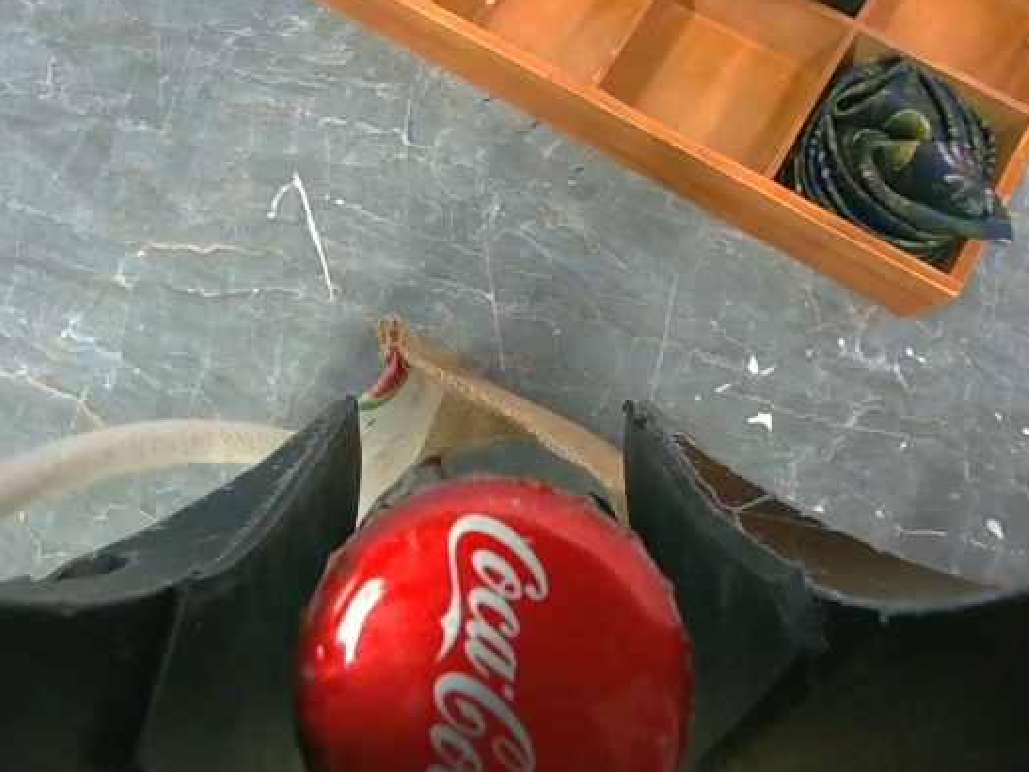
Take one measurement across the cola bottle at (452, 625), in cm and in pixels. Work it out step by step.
True size ≈ 4.4 cm
Opposite edges: (303, 625), (681, 625)
Apparent size = 681 − 303 = 378 px
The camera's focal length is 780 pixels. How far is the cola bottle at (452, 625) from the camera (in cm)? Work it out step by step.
Depth = focal length × true size ÷ apparent size = 780 × 4.4 ÷ 378 = 9.1 cm
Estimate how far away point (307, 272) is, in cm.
37.7
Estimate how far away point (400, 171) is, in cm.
38.3
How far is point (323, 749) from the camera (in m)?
0.088
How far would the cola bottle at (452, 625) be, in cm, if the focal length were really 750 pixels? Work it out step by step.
Depth = focal length × true size ÷ apparent size = 750 × 4.4 ÷ 378 = 8.7 cm
